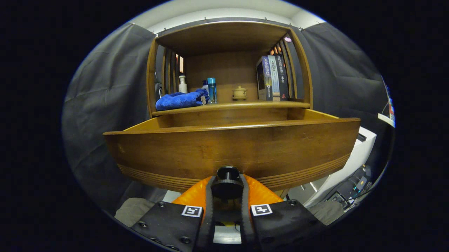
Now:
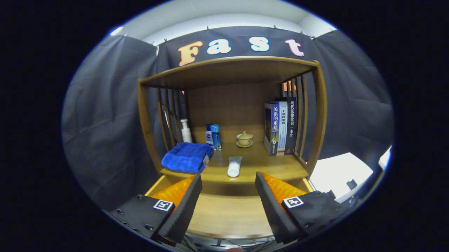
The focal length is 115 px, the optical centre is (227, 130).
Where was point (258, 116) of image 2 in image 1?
[251, 76]
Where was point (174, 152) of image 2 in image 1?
[170, 95]
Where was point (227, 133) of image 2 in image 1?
[223, 92]
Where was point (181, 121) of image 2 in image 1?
[180, 77]
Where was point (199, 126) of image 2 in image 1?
[196, 86]
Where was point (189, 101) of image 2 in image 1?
[187, 66]
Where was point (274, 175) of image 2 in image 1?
[270, 103]
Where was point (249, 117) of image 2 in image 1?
[243, 77]
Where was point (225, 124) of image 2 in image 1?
[221, 83]
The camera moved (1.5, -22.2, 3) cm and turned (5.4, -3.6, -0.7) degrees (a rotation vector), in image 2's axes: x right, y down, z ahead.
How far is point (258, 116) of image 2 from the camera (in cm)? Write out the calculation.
In image 1: (251, 76)
Lens distortion: too large to triangulate
Estimated depth ≈ 59.6 cm
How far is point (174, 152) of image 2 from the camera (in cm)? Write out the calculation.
In image 1: (170, 95)
Lens distortion: too large to triangulate
Estimated depth ≈ 40.6 cm
